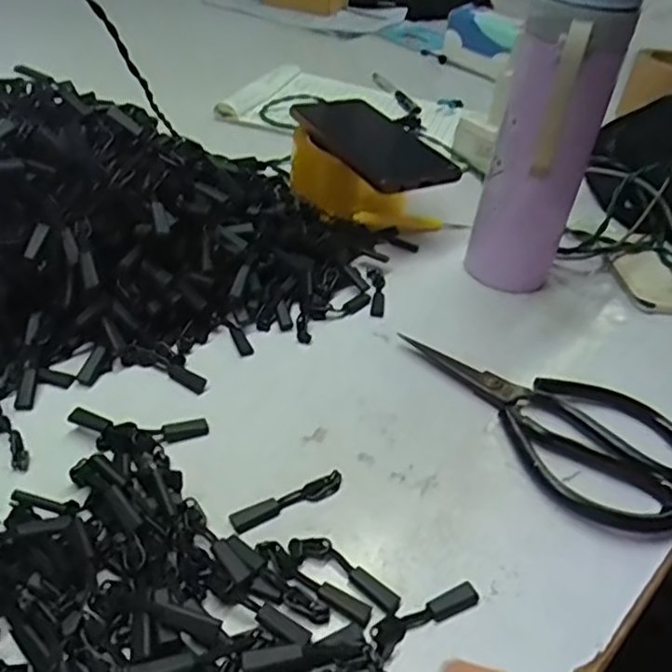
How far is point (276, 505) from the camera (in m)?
0.312
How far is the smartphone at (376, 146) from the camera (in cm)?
53.3
